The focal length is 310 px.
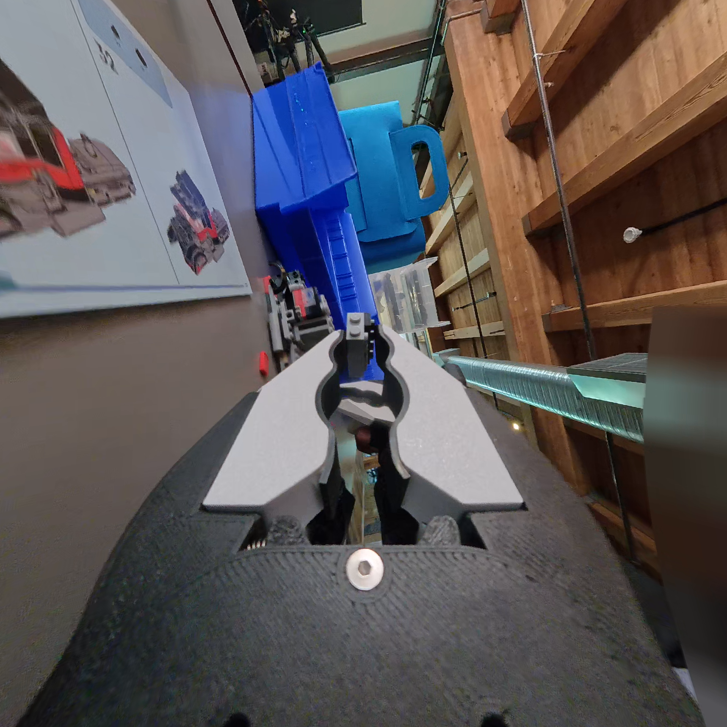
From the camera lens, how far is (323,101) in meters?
0.356

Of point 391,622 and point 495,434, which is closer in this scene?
point 391,622

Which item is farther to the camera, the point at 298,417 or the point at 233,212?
the point at 233,212

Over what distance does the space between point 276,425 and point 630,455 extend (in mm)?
4295

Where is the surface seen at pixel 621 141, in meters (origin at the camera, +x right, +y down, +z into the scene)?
(1.937, -1.675, 2.298)

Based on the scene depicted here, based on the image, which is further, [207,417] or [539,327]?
[539,327]

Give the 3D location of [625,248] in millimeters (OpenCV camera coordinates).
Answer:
(2392, -1059, 2797)

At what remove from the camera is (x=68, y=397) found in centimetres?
7.3

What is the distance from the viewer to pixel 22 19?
0.083 metres

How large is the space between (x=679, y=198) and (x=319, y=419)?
345.3 cm

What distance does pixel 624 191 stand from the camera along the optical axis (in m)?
2.676

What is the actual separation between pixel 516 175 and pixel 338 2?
2712 mm

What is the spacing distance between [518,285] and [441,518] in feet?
14.248

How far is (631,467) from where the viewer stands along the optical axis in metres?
3.220

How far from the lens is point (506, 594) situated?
0.155ft

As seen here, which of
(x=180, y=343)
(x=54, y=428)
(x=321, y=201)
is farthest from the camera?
(x=321, y=201)

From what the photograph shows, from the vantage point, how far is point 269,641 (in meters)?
0.043

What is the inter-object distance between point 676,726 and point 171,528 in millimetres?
82

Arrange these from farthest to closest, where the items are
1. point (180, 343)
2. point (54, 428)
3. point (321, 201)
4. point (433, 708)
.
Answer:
point (321, 201) → point (180, 343) → point (54, 428) → point (433, 708)

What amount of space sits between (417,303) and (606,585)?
1.962m

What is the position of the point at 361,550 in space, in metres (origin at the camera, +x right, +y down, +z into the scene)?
(0.000, 0.033, 0.054)

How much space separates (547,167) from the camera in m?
3.552

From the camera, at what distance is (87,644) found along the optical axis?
1.80 inches
